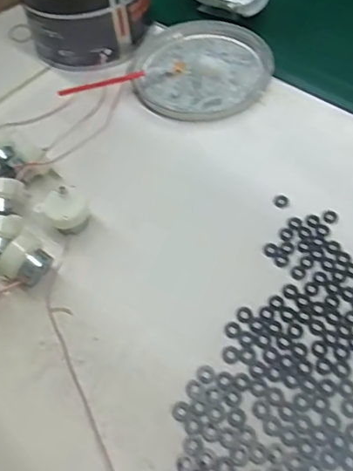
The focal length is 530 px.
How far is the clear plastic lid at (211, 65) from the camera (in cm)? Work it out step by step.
Endpoints: (130, 68), (274, 67)
Real size ≈ 13.7 cm
Size in the image = √((274 − 130)² + (68 − 67)²) = 144 px
Depth = focal length × real size ÷ size in the image = 530 × 13.7 ÷ 144 = 50.4 cm
